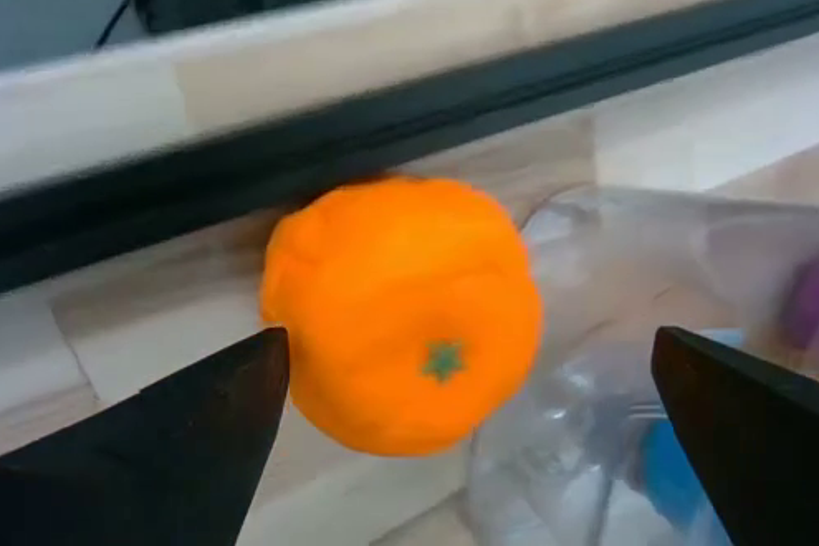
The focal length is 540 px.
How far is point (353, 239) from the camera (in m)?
0.112
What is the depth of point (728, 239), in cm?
22.9
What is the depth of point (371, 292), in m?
0.109
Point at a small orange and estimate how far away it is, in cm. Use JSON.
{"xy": [401, 296], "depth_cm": 11.1}
